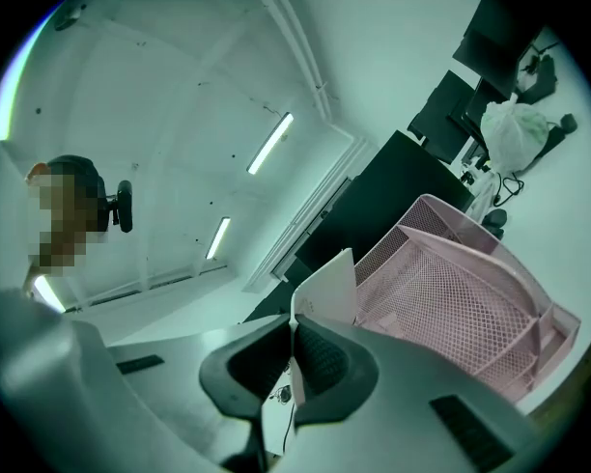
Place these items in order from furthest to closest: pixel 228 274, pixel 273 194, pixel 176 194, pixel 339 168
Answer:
1. pixel 228 274
2. pixel 273 194
3. pixel 339 168
4. pixel 176 194

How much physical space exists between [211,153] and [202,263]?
2.573 m

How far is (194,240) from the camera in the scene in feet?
9.488

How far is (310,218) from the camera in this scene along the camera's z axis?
343.1 cm

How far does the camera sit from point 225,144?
202.2 centimetres

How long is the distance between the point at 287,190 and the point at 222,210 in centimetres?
150.8

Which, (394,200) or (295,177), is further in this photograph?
(295,177)

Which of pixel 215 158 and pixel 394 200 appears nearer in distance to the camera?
pixel 394 200

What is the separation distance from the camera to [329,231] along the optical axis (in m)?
0.430

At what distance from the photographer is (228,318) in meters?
3.014

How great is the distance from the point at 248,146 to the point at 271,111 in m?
0.753

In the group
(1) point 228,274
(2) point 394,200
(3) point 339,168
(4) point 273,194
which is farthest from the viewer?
(1) point 228,274

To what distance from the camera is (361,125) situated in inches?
95.97

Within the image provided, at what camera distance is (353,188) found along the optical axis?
0.391 m

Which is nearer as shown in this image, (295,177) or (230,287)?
(295,177)

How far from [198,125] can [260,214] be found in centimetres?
236.7

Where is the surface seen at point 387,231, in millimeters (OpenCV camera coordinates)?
(258, -16, 369)

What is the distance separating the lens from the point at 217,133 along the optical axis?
1.791 meters

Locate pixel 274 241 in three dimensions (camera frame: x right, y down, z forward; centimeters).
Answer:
(-49.7, 12.8, 346.9)

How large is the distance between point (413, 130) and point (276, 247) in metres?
3.219

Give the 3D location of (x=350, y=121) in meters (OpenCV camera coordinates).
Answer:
(1.158, -2.478, 2.558)

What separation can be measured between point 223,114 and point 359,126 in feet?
8.545

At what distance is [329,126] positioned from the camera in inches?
106.49
